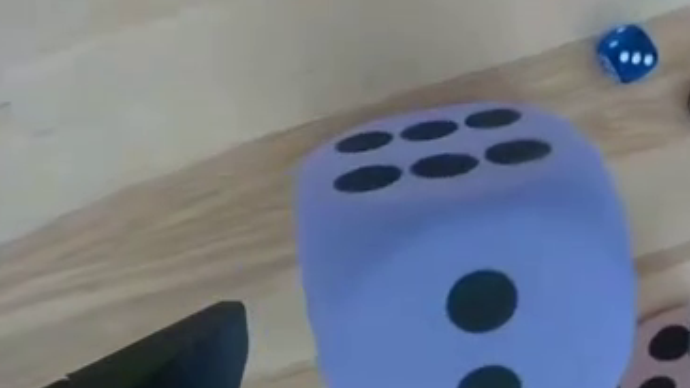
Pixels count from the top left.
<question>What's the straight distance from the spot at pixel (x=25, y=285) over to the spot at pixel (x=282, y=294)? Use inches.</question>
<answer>3.5 in.</answer>
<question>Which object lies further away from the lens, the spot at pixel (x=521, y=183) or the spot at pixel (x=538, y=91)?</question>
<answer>The spot at pixel (x=538, y=91).</answer>
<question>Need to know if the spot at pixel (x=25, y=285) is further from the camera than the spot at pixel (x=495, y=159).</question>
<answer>Yep.</answer>
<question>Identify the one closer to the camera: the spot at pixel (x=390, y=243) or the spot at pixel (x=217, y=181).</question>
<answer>The spot at pixel (x=390, y=243).</answer>
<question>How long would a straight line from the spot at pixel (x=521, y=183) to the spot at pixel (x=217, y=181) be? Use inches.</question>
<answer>4.4 in.</answer>
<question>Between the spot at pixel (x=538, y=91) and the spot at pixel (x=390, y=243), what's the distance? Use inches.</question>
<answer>3.8 in.</answer>
